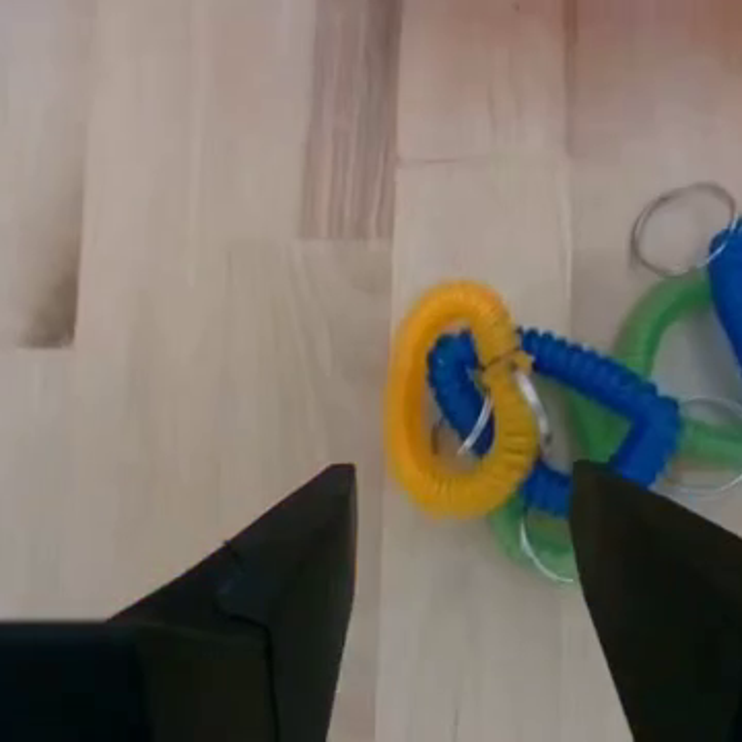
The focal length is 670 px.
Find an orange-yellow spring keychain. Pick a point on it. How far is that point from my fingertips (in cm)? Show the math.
Where the fingertips would meet: at (462, 491), depth ~ 10.9 cm
Orange-yellow spring keychain: at (454, 493), depth ~ 15.5 cm
Forward = object depth - fingertip depth = 15.5 - 10.9 = 4.6 cm
Right of the fingertips ~ 0.3 cm
Down from the fingertips ~ 0.8 cm
Straight-line distance = sqrt(forward**2 + right**2 + down**2) = sqrt(4.6**2 + 0.3**2 + 0.8**2) = 4.7 cm
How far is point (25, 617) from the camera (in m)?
0.19
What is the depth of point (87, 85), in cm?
19.3
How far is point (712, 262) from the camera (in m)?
0.15
